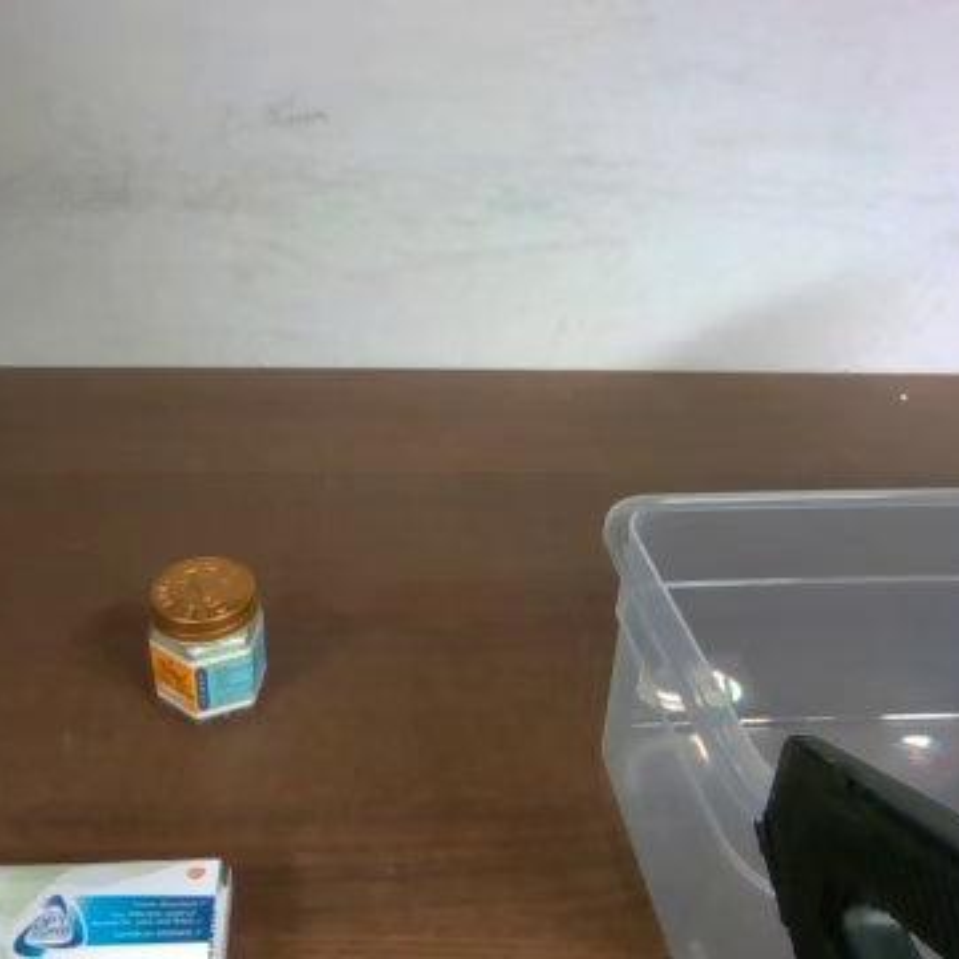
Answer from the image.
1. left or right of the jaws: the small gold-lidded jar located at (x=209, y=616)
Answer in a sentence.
From the hand's current position, the small gold-lidded jar located at (x=209, y=616) is to the left.
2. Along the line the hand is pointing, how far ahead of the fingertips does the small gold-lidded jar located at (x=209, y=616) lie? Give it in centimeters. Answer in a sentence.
The along-axis distance from the fingertips to the small gold-lidded jar located at (x=209, y=616) works out to 19.3 cm.
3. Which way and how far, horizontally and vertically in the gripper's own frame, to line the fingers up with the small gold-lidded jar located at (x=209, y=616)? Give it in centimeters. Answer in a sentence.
To line the gripper up with the small gold-lidded jar located at (x=209, y=616) in its own frame, it should move 5.5 cm to the left and 11.3 cm down.
